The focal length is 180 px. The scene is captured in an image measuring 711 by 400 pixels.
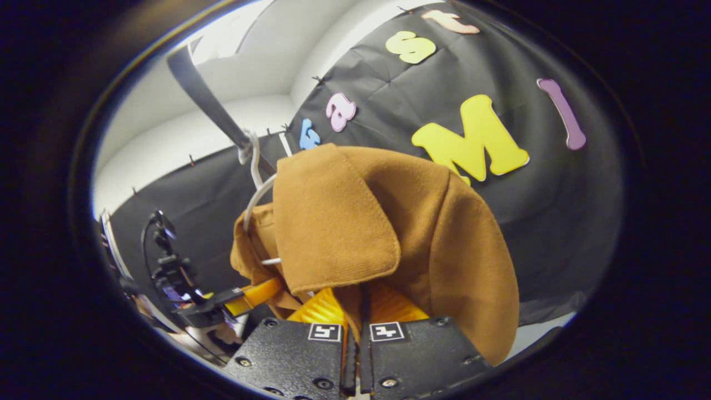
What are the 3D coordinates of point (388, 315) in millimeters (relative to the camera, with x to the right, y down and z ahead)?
(17, 70, 79)

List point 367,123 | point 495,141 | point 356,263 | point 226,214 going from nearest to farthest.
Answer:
point 356,263
point 495,141
point 367,123
point 226,214

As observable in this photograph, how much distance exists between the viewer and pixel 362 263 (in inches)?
2.67

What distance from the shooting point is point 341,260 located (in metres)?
0.068

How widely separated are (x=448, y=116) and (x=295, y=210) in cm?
61.5

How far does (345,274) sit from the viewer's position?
65mm

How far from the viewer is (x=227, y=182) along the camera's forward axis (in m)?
0.881

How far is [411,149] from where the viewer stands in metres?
0.603

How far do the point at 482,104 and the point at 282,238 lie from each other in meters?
0.636

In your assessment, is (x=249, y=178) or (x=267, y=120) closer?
(x=249, y=178)

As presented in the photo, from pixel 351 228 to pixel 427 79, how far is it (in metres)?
0.725

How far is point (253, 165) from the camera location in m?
0.198

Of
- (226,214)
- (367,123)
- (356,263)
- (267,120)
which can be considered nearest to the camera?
(356,263)

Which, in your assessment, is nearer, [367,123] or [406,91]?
[406,91]

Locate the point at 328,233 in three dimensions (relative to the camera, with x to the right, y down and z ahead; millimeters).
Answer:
(-12, 15, 75)

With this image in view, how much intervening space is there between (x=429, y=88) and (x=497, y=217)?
1.882 feet

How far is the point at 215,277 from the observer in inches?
33.18

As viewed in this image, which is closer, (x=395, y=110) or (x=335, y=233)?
(x=335, y=233)

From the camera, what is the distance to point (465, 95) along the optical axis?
1.296 ft

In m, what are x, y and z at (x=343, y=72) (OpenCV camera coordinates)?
(-0.073, -0.814, 0.711)

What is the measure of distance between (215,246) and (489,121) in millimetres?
1573

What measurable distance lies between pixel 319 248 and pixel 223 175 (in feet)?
3.770

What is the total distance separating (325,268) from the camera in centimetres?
6.6
